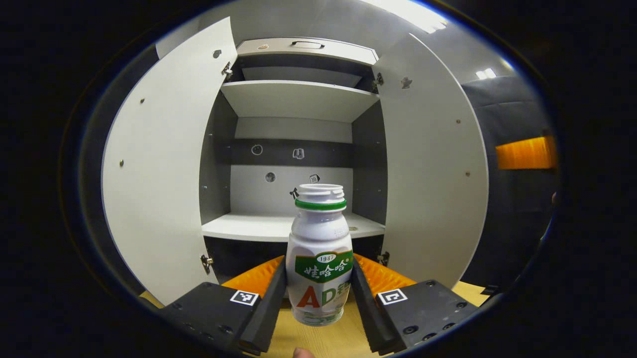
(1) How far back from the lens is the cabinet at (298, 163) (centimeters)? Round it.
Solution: It's roughly 59 cm from the lens.
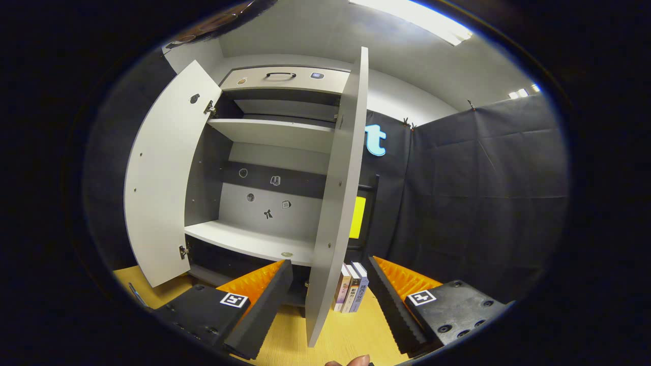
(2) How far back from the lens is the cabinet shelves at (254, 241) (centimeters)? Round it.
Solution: It's roughly 52 cm from the lens.
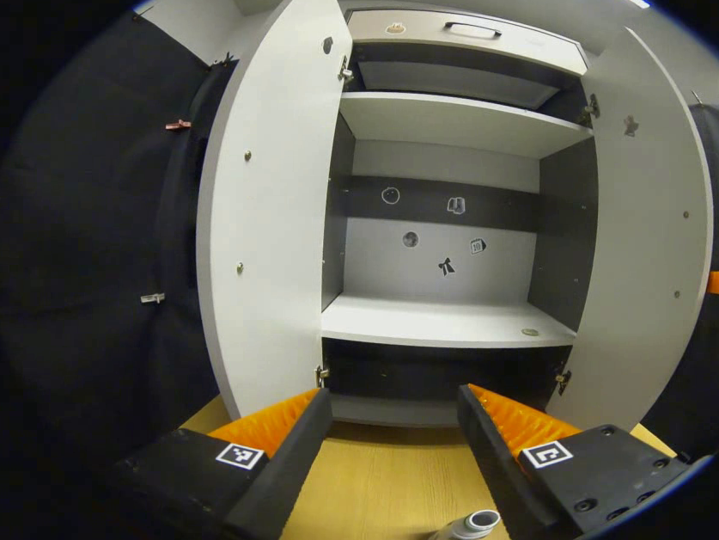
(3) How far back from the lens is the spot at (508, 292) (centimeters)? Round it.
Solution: It's roughly 74 cm from the lens.
